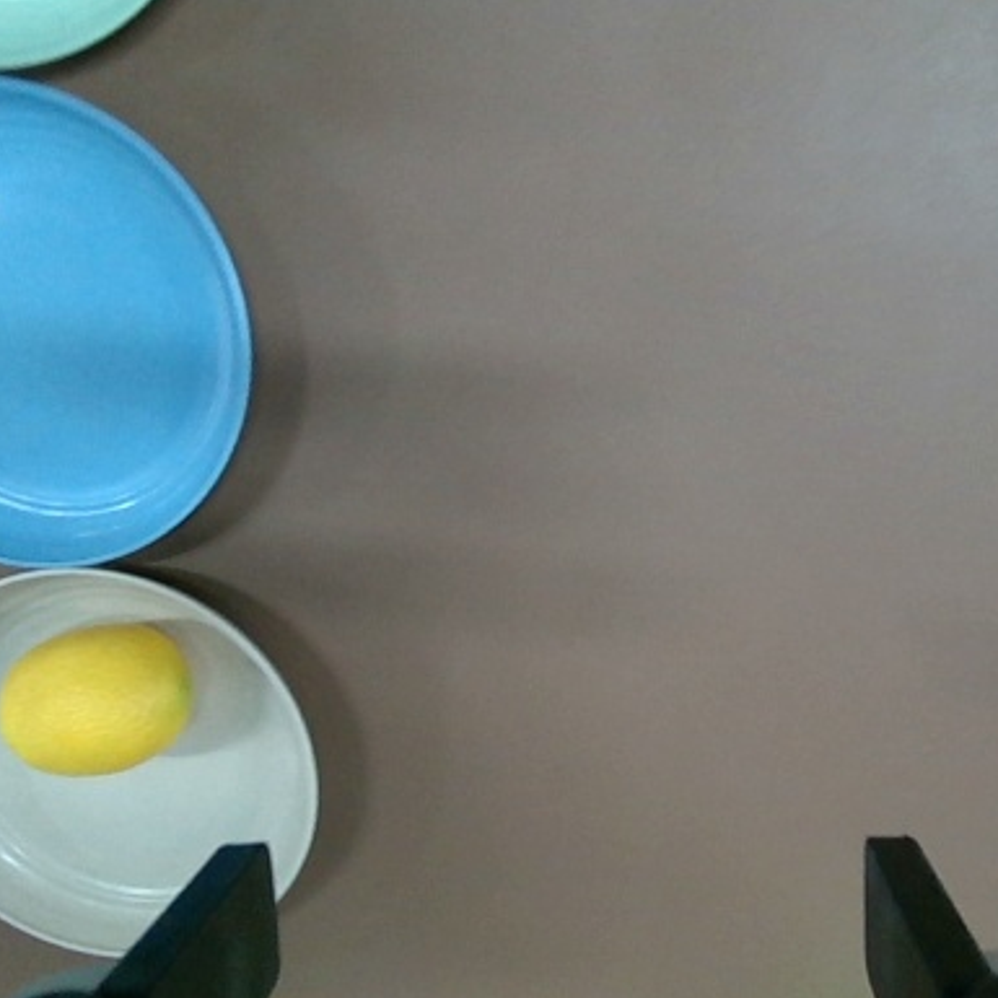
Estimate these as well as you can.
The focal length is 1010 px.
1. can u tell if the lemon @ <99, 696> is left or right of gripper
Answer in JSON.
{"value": "left"}
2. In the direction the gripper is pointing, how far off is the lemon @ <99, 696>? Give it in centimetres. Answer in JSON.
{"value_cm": 24.0}
